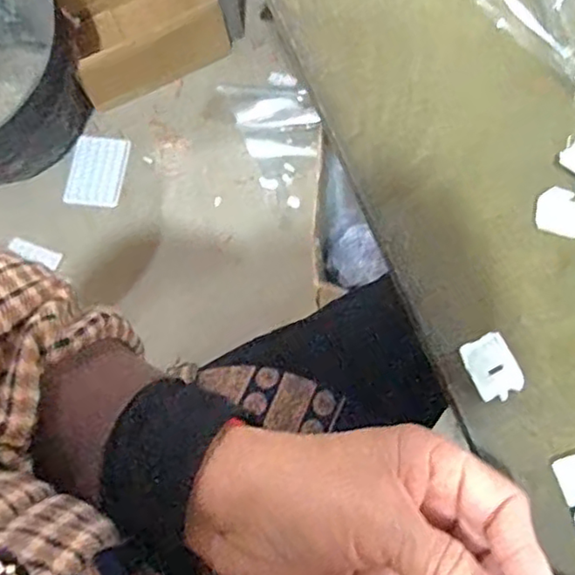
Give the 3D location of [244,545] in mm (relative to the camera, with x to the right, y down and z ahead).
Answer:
(-16, 96, 235)

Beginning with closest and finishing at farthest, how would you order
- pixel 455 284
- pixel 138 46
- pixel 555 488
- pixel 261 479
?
pixel 261 479 < pixel 555 488 < pixel 455 284 < pixel 138 46

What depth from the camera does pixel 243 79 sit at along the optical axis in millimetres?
1149

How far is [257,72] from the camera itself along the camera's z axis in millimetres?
1147

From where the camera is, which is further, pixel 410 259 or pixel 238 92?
pixel 238 92

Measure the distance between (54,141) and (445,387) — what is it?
94.7 centimetres

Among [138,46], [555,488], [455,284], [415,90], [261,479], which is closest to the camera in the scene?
[261,479]

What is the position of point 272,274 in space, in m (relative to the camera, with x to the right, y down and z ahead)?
(-0.024, -0.022, 1.058)

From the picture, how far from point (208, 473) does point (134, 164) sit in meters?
0.958

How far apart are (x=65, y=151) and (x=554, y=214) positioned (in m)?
0.984

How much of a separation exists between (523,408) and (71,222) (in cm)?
96.0

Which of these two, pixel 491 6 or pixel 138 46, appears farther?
pixel 138 46

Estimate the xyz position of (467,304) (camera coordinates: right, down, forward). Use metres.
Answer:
(0.087, 0.008, 0.299)

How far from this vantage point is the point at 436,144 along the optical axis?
0.326 metres

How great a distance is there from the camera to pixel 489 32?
0.338 m

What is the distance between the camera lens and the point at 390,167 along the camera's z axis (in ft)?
1.055

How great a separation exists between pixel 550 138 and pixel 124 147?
3.060ft

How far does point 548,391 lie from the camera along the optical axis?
0.936 feet

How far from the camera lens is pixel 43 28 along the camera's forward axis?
114.1 cm

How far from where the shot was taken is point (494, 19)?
338 mm

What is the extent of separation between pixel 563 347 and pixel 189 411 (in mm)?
176

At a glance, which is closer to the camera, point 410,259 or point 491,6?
point 410,259

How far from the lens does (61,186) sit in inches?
43.93
